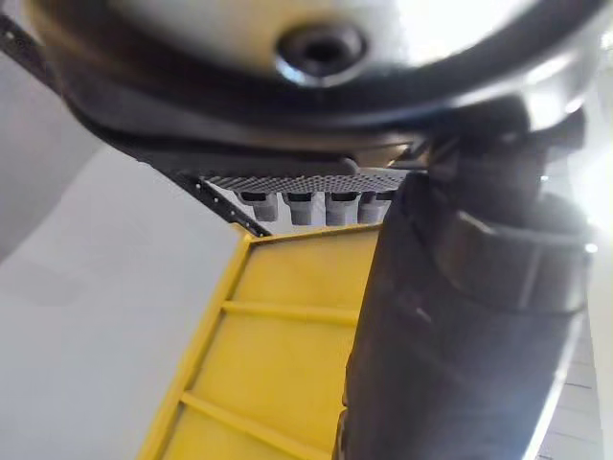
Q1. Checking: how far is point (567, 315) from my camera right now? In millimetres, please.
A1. ~45 millimetres.

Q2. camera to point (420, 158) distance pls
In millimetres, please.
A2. ~54 millimetres.

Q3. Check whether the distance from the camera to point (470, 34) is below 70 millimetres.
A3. Yes.

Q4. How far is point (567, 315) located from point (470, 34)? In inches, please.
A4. ~1.7 inches.

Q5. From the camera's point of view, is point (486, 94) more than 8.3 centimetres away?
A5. No.

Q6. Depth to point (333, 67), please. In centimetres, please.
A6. ~4.5 centimetres.

